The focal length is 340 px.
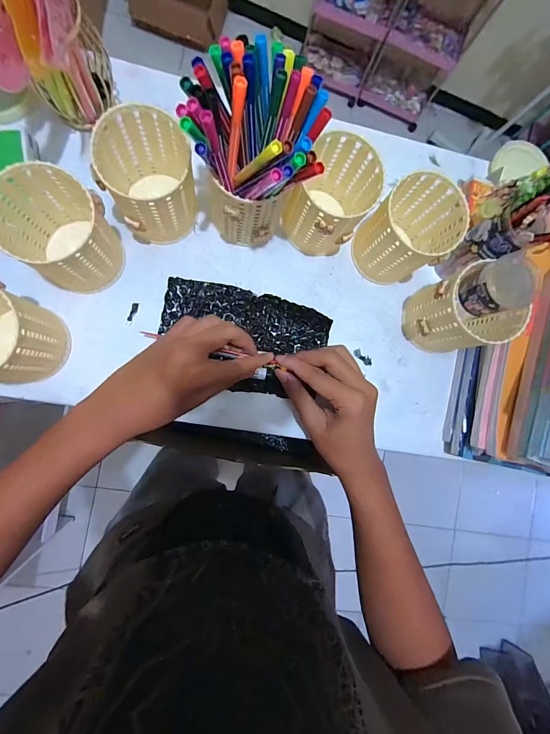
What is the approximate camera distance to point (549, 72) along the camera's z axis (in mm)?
1329

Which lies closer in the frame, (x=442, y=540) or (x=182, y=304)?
(x=182, y=304)

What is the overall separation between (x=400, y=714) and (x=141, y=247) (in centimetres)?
51.1

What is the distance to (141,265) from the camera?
0.384 meters

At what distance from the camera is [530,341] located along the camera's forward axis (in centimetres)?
37.4

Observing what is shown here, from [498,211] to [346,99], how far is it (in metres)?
1.661

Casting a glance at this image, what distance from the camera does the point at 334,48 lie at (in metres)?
1.435

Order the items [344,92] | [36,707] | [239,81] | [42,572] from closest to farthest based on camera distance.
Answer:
[239,81] < [36,707] < [42,572] < [344,92]

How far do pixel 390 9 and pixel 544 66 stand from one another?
2.151 ft

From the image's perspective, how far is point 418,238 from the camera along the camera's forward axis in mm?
418

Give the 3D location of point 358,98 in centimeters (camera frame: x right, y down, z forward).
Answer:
(38.0, -122.5, 155.9)

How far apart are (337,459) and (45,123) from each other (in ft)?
1.604

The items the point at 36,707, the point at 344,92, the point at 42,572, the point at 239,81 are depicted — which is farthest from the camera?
the point at 344,92

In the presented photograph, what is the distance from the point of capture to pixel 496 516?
1618mm

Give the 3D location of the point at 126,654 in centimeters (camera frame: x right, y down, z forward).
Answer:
(-12.4, 24.2, 28.7)

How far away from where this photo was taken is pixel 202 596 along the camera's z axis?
1.233 feet

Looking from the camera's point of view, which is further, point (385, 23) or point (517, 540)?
point (517, 540)

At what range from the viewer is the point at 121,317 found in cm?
37.7

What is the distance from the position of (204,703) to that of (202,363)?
0.262 meters

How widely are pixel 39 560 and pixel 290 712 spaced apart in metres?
1.381

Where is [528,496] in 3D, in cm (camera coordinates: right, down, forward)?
(121.7, 62.1, 163.6)

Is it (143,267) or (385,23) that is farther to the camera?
(385,23)

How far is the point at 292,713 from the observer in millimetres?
257
